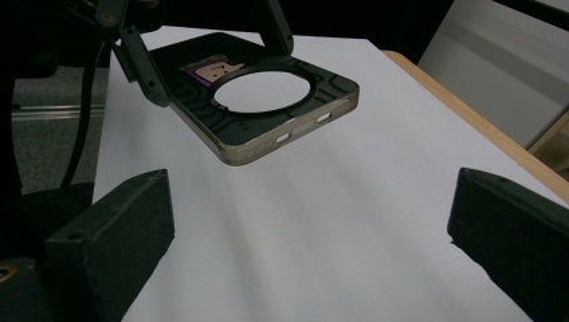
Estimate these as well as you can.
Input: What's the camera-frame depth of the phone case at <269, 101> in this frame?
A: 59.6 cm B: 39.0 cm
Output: B
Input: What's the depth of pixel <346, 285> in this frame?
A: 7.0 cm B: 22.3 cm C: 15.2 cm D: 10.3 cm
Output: B
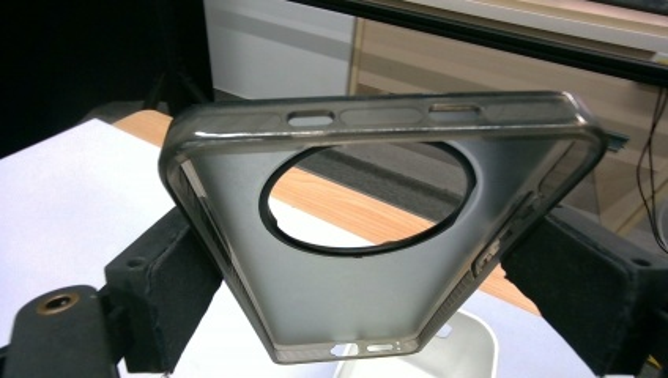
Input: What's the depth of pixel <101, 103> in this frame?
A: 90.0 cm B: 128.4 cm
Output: B
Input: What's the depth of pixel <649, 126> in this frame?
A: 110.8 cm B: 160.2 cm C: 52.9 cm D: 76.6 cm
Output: A
